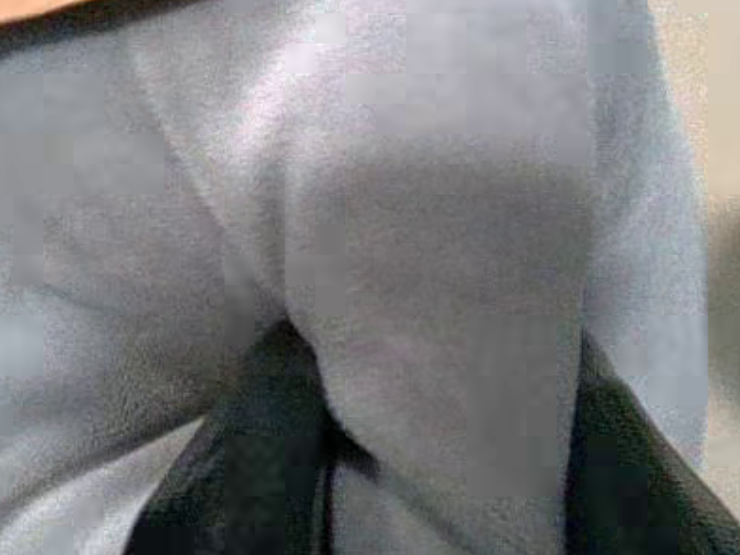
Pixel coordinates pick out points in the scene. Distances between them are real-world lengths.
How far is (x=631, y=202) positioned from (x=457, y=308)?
0.146 feet

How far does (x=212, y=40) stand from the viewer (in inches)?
3.09

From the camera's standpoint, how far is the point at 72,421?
98 mm

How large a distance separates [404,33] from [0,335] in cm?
6.7

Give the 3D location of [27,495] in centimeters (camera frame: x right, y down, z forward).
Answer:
(-4.6, 2.9, 10.3)

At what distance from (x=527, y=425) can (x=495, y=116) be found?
28mm

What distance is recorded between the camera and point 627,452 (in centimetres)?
6.5

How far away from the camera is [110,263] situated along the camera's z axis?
0.291 feet

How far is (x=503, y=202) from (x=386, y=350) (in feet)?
0.056

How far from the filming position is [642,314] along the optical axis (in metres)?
0.105

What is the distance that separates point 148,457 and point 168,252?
29mm

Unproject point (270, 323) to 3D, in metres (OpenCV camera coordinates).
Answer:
(-0.011, 0.005, 0.085)

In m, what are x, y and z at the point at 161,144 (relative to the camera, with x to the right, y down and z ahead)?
(-0.022, -0.014, 0.082)

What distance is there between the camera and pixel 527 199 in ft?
0.233

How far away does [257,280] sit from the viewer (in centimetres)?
8.1

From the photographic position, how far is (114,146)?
84mm

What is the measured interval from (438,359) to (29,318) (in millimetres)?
57

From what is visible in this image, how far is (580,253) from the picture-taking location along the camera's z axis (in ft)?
0.244
